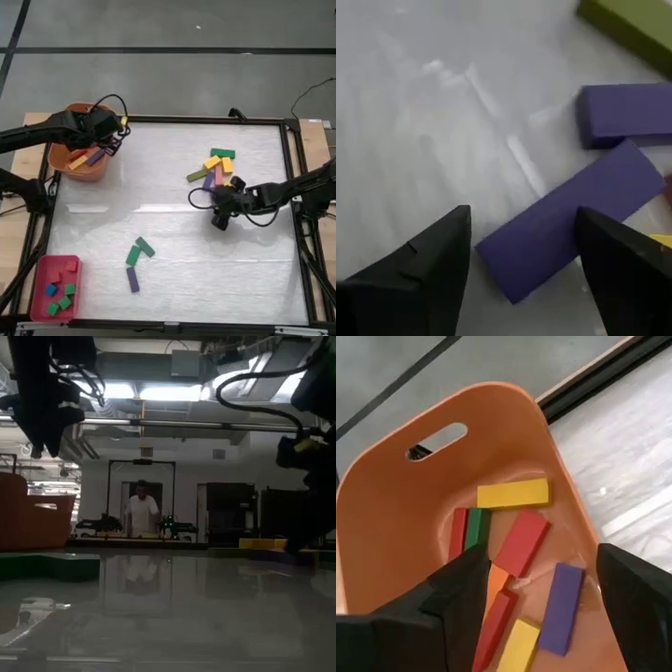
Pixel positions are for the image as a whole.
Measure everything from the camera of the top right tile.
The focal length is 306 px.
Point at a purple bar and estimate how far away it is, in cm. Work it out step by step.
Location: (570, 215)
Edges: (493, 277), (646, 157)
Span in pixels = √((646 - 493)² + (277 - 157)²) = 194 px
True span ≈ 7.4 cm
Depth = focal length · true span / span in pixels = 306 · 7.4 / 194 = 11.7 cm
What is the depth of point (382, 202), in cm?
12.6
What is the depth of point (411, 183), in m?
0.128
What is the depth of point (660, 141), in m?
0.133
